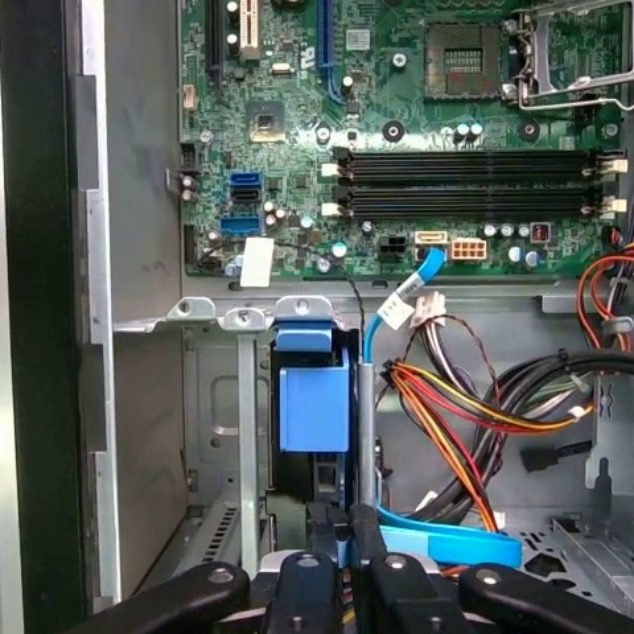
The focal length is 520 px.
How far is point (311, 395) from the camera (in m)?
0.16
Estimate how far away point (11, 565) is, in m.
0.33
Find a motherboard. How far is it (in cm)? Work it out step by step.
Position in the image: (358, 132)
Edge pixels: (182, 139), (618, 139)
Apparent span = 618 − 182 = 436 px
True span ≈ 24.2 cm
Distance = focal length × true span / apparent span = 520 × 24.2 / 436 = 28.9 cm
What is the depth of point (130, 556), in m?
0.21
